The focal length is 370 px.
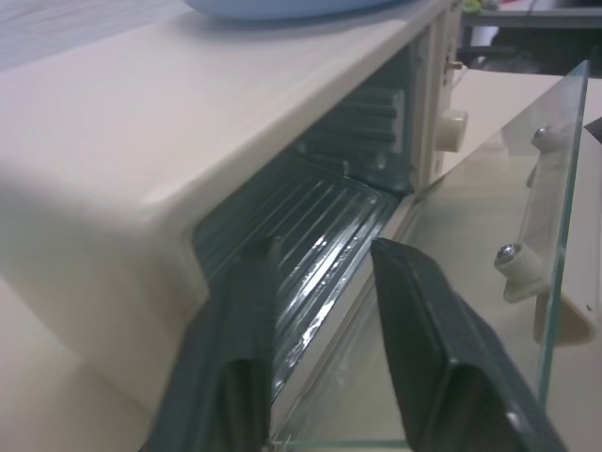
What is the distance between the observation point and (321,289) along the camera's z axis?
228 millimetres

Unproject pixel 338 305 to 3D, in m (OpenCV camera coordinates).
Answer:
(0.021, 0.045, 0.214)

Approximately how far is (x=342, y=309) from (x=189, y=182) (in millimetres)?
144

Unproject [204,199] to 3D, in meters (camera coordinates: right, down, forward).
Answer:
(-0.024, -0.007, 0.091)

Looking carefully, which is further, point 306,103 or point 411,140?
point 411,140

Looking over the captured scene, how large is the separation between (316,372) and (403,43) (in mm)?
167

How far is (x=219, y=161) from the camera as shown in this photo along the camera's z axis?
9.4cm

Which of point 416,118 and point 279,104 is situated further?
point 416,118

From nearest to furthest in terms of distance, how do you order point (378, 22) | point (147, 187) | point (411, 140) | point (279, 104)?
point (147, 187)
point (279, 104)
point (378, 22)
point (411, 140)

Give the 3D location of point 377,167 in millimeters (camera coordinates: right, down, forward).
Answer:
(60, -47, 292)

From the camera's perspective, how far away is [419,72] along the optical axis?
22.9 cm

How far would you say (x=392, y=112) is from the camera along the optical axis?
0.837 feet

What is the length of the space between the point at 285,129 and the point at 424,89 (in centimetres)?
15.7

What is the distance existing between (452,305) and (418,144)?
0.702ft

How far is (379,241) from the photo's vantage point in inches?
3.53

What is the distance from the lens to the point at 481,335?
0.06 meters

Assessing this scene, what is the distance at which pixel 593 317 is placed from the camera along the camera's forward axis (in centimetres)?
11.9

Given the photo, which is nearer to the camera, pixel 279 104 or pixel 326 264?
pixel 279 104

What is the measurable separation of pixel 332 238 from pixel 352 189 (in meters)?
0.06

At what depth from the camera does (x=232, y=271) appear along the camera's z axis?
7.5 cm

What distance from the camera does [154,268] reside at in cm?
8.9

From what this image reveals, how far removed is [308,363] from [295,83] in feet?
0.42

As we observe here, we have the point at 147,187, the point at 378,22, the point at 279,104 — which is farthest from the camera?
the point at 378,22
